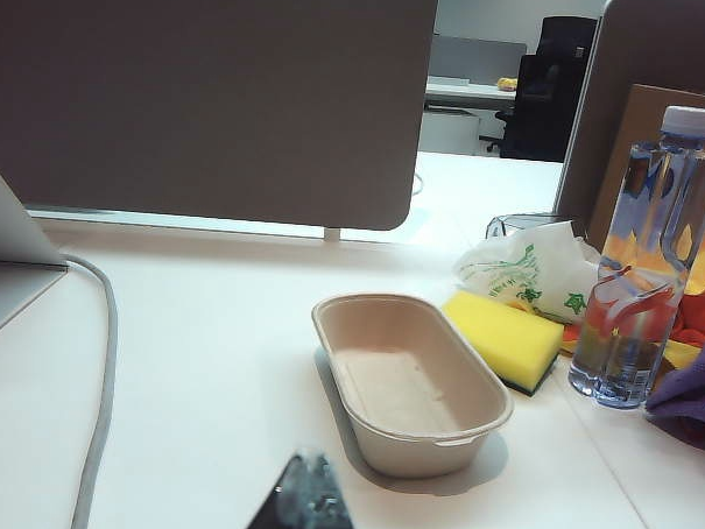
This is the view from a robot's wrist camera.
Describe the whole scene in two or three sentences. A white desk holds an empty beige container, a yellow sponge with a dark underside, a clear bottle with a white cap, and a crumpled white plastic bag with green print. Dark panels stand at the back of the desk, and a grey cable runs along the left side. Behind them, a black office chair and another white desk can be seen.
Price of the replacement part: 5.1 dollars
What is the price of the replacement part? 5.1 dollars
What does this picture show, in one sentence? It shows a white office desk with an empty container and several everyday items on it, seen from a robot's wrist or hand-held gripper.
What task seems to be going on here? Possibly picking up or placing tabletop items
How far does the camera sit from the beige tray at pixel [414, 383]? 43.0 cm
